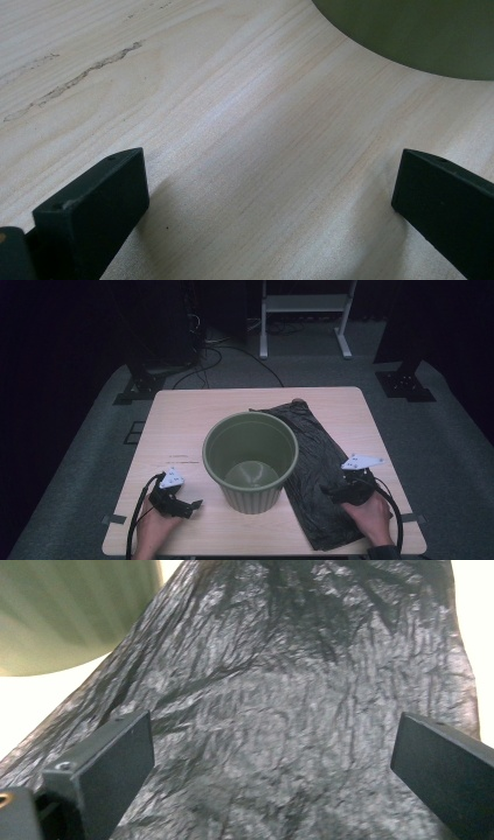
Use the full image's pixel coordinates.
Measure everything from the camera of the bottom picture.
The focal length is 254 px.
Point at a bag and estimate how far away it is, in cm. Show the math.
Location: (291, 705)
Edges: (64, 700), (476, 700)
Span in the image = 476 − 64 = 412 px
Real span ≈ 25.8 cm
Depth = focal length × real span / span in the image = 254 × 25.8 / 412 = 15.9 cm
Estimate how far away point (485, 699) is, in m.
0.160
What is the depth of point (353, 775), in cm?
13.9
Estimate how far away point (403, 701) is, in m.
0.160
